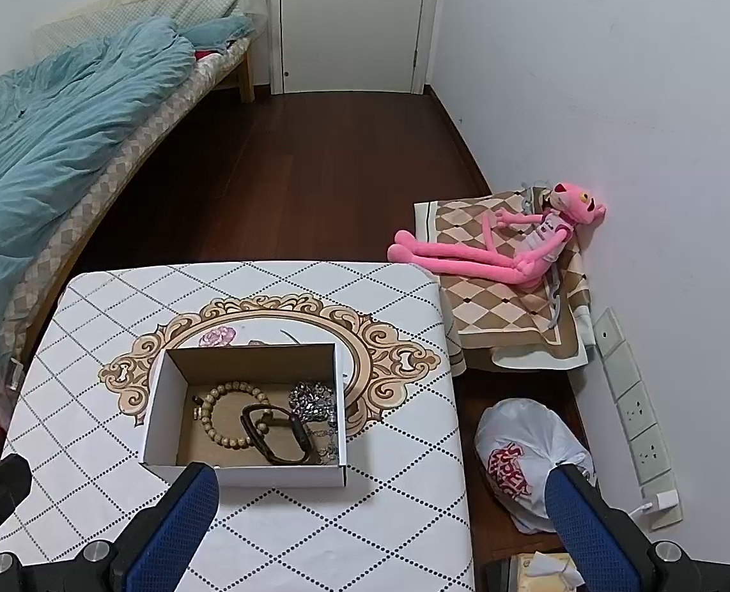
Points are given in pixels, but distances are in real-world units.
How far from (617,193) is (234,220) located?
3.851 ft

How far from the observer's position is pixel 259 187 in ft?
4.833

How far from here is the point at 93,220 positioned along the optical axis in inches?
27.77

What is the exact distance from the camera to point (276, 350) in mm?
367

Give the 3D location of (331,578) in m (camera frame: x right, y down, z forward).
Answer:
(-0.033, 0.244, 0.280)

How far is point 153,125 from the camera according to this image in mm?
963

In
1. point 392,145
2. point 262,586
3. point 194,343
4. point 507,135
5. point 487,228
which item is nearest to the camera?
point 262,586

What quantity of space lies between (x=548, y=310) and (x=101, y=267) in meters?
1.395

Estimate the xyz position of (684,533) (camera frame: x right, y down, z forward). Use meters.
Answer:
(0.521, 0.361, 0.390)

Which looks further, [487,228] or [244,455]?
[487,228]

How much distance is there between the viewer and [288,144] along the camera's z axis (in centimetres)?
172.6

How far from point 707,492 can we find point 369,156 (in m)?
1.651

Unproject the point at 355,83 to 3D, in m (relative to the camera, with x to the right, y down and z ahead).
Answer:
(-0.073, -1.345, 2.223)

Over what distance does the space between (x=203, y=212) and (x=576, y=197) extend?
4.001 feet

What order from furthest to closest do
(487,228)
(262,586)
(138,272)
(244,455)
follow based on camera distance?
1. (487,228)
2. (138,272)
3. (244,455)
4. (262,586)

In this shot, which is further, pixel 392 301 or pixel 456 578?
pixel 392 301

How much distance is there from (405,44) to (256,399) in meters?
2.330

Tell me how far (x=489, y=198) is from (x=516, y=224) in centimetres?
10.7

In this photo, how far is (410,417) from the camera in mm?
391

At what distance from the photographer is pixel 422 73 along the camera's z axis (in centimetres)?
217.9

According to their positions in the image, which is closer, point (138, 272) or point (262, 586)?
point (262, 586)

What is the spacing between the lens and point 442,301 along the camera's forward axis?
0.533 metres

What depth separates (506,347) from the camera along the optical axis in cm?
74.0
